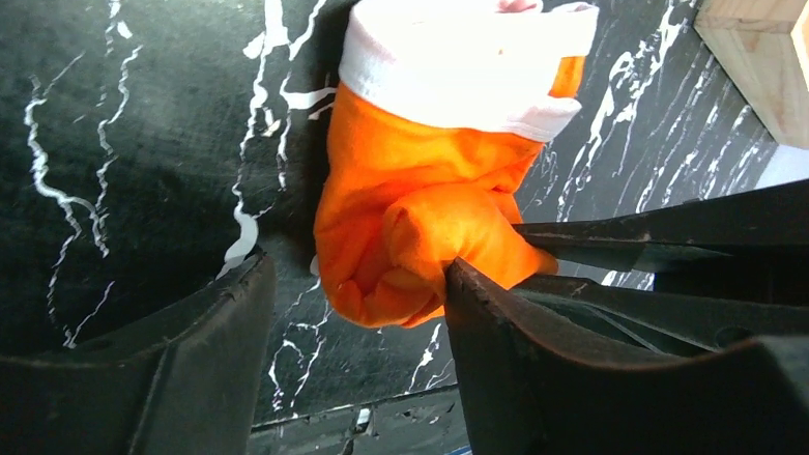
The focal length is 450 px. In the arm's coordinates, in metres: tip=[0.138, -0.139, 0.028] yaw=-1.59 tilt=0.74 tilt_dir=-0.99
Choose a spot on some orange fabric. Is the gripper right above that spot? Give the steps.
Orange fabric: at (417, 206)
Where the gripper would land: (355, 263)
Offset right in the image ≈ 0.012 m
Offset up in the image ≈ 0.024 m
Image right, in the arm's axes = (cos(yaw), sin(yaw)) = (cos(-1.59), sin(-1.59)) = (-0.019, -1.000)
Image up, in the arm's axes = (-sin(yaw), cos(yaw)) = (1.000, -0.019)
Move = offset right × image right + offset up × image up = 0.012 × (-0.019, -1.000) + 0.024 × (1.000, -0.019) = (0.024, -0.012) m
Target = tip + move = (0.138, -0.139) + (0.024, -0.012) = (0.162, -0.151) m
Distance to move = √(0.024² + (-0.012)²) = 0.027 m
Lined up (within 0.02 m)? 0.027 ≥ 0.02, so no
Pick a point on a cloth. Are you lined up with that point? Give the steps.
Cloth: at (463, 61)
Where the gripper would land: (355, 263)
Offset right in the image ≈ 0.034 m
Offset up in the image ≈ 0.062 m
Image right, in the arm's axes = (cos(yaw), sin(yaw)) = (cos(-1.59), sin(-1.59)) = (-0.019, -1.000)
Image up, in the arm's axes = (-sin(yaw), cos(yaw)) = (1.000, -0.019)
Move = offset right × image right + offset up × image up = 0.034 × (-0.019, -1.000) + 0.062 × (1.000, -0.019) = (0.061, -0.035) m
Target = tip + move = (0.138, -0.139) + (0.061, -0.035) = (0.199, -0.174) m
Distance to move = √(0.061² + (-0.035)²) = 0.070 m
Lined up (within 0.02 m)? 0.070 ≥ 0.02, so no
